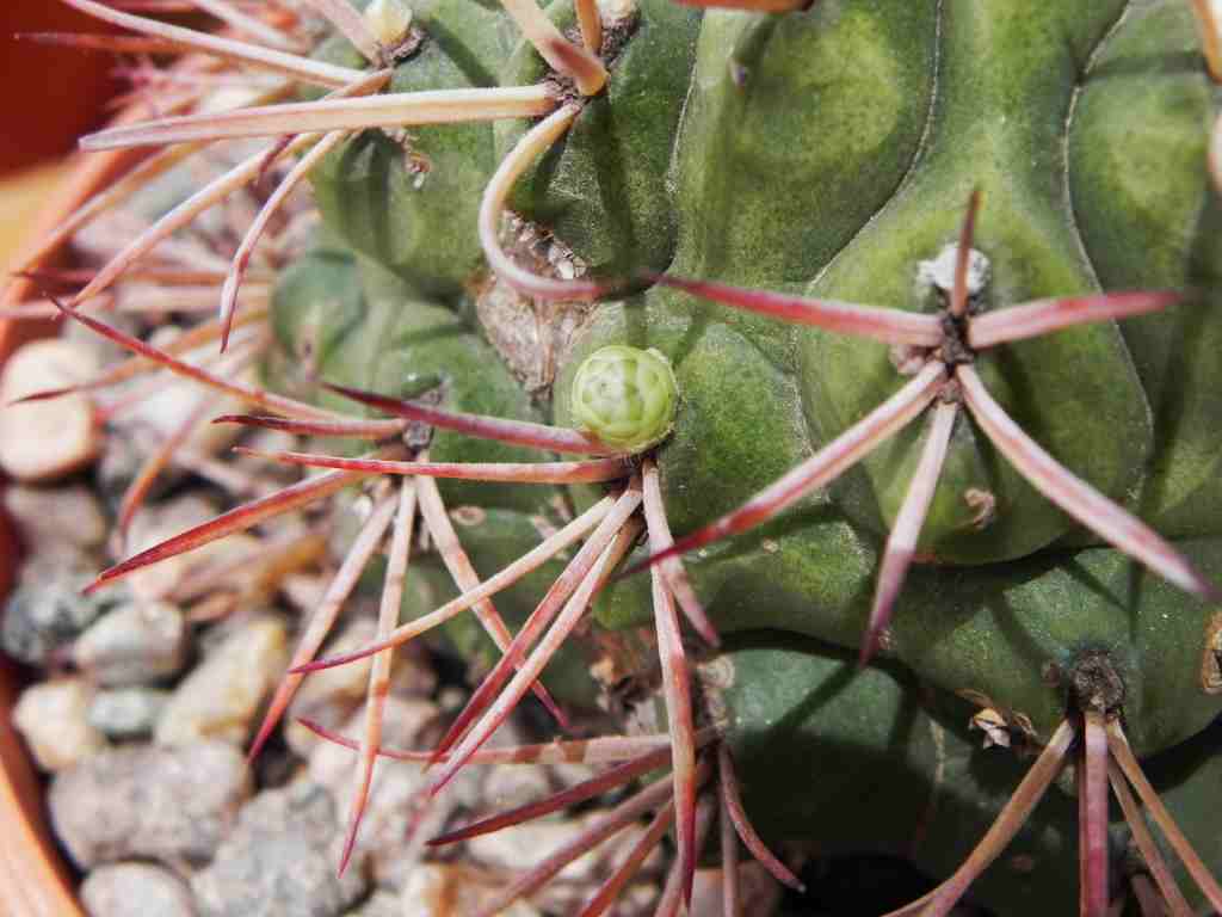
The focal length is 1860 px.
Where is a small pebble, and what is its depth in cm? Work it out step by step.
Pixel: (148, 804)
Endpoints: (53, 818), (248, 783)
Apparent span = √((248 − 53)² + (818 − 783)²) = 198 px
Real span ≈ 1.5 cm
Distance = focal length × real span ÷ apparent span = 1860 × 1.5 ÷ 198 = 14.1 cm
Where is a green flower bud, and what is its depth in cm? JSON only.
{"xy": [625, 397], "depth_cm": 10.1}
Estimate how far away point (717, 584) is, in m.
0.110
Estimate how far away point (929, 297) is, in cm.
9.3
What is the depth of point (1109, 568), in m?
0.103
